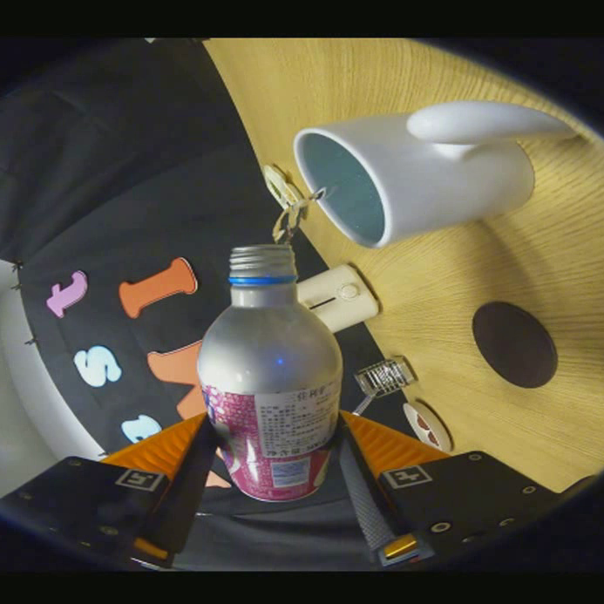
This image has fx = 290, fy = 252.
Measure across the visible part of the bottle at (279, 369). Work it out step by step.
Physical size: about 5.9 cm
Edges: (202, 389), (340, 355)
Apparent size = sqrt((340 - 202)^2 + (389 - 355)^2) = 142 px
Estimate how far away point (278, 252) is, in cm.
10.9
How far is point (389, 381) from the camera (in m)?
0.567
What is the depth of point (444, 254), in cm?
21.2
